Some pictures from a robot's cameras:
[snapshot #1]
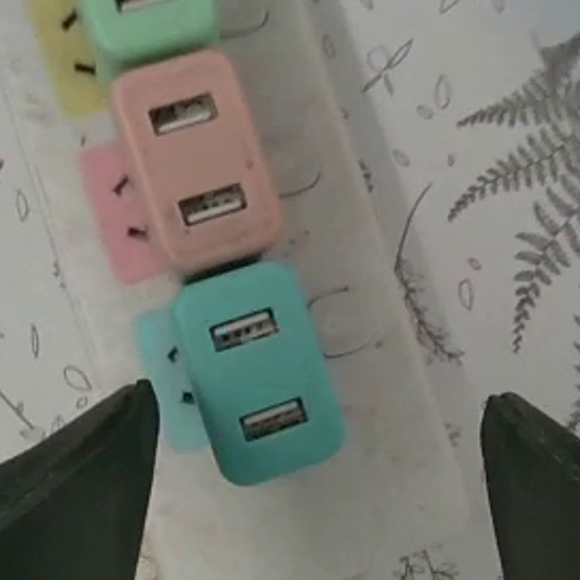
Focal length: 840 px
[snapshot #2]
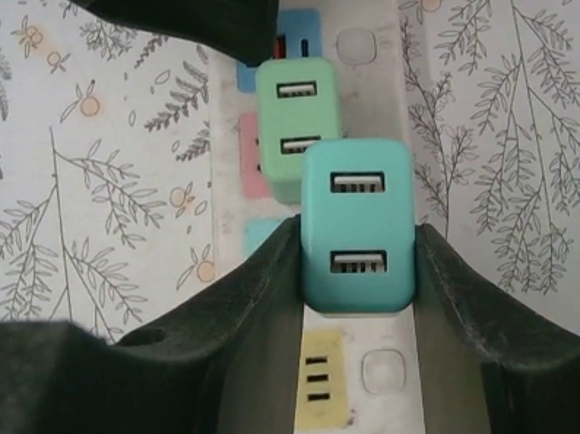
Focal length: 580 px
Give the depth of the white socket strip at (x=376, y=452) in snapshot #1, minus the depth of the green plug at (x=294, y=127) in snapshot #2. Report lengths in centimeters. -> 3 centimeters
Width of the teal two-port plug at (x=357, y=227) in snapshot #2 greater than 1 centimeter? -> Yes
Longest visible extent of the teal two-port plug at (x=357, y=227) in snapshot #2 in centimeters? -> 4 centimeters
